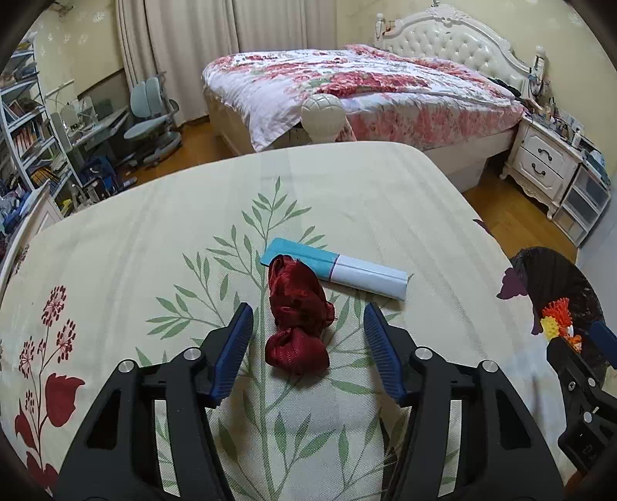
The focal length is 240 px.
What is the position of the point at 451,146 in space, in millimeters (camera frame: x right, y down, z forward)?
(563, -406, 758)

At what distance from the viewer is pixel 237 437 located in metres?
0.086

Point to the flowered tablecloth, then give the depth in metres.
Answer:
(347, 192), 0.202 metres

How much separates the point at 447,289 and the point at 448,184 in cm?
13.4

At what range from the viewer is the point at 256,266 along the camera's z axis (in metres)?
0.155

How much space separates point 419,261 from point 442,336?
55mm

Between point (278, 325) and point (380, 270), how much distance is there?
2.55 inches

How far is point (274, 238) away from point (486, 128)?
1215mm

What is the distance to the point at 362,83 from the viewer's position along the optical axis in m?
0.495

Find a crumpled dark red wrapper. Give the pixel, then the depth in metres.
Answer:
(297, 312), 0.111 metres

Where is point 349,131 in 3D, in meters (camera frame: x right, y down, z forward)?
(0.088, -0.257, 0.473)

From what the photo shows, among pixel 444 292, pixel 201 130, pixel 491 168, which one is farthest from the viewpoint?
pixel 201 130

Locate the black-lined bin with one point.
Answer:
(558,278)

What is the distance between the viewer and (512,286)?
0.133 metres

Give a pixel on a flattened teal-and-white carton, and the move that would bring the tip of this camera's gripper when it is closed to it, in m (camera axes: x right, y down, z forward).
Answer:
(335, 271), offset (0.016, -0.021, 0.009)

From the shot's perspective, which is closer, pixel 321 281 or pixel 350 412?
pixel 350 412

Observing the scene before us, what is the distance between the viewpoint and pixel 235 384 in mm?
106

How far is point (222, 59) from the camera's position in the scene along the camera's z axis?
125.1 cm

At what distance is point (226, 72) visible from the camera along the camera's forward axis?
945 mm

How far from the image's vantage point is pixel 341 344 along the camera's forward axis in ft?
0.390

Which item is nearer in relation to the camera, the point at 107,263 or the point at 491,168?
the point at 107,263
